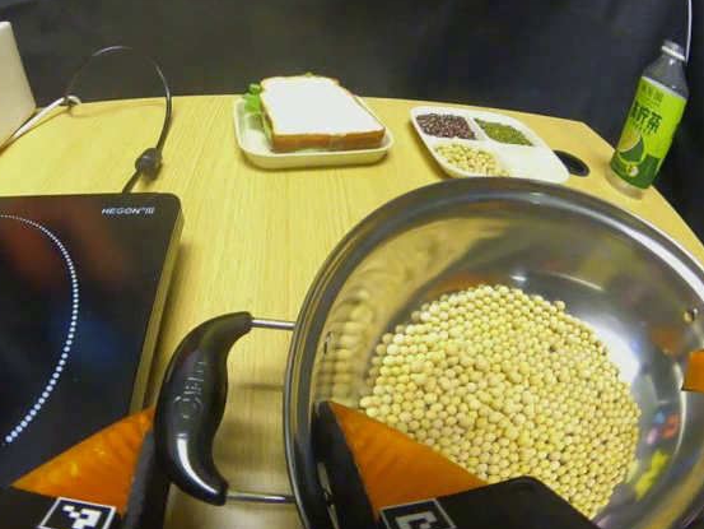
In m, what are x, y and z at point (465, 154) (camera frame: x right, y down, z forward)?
(0.106, -0.108, 0.347)

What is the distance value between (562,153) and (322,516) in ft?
1.483

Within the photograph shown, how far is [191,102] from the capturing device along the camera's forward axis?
1.352 ft

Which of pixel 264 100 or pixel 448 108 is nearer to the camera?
pixel 264 100

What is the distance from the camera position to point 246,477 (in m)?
0.155

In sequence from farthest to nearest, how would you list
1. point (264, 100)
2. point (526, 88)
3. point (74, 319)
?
point (526, 88), point (264, 100), point (74, 319)

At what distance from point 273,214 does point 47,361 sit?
0.186 metres

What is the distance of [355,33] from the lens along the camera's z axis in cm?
48.1

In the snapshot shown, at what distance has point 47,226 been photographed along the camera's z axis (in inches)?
7.11

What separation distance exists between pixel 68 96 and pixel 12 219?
0.326m

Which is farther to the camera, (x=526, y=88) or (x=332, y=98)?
(x=526, y=88)

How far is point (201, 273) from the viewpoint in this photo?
0.755 ft

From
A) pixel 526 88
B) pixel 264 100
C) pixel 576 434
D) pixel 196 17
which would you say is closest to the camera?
pixel 576 434

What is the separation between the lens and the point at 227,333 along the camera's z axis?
14.0 centimetres

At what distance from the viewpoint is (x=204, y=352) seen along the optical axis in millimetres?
127

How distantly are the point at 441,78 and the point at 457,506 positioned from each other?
24.65 inches

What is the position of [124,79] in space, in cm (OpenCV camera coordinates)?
(-30.4, -29.3, 44.4)

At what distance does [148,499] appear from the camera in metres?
0.077

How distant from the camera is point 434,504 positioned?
0.077 metres

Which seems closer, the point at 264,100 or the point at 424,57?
the point at 264,100

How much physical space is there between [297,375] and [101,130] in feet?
1.281

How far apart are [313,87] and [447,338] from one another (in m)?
0.299

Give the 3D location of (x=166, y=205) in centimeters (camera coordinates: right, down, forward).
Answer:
(-10.5, -3.8, 21.1)
